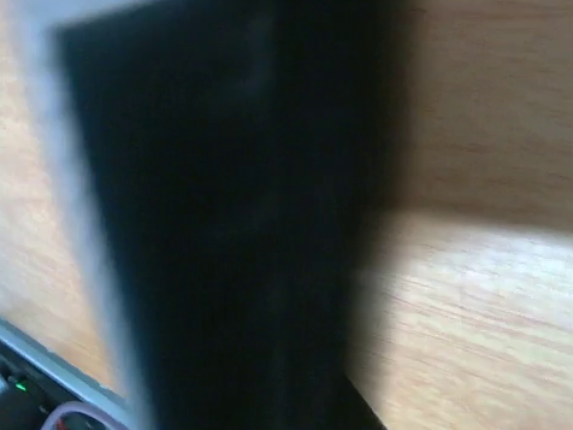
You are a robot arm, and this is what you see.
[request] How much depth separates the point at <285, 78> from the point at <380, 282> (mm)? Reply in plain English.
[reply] With the point at <285, 78> set to zero depth, the point at <380, 282> sits at 25 mm.
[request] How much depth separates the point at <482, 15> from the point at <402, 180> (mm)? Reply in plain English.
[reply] With the point at <482, 15> set to zero depth, the point at <402, 180> sits at 26 mm.
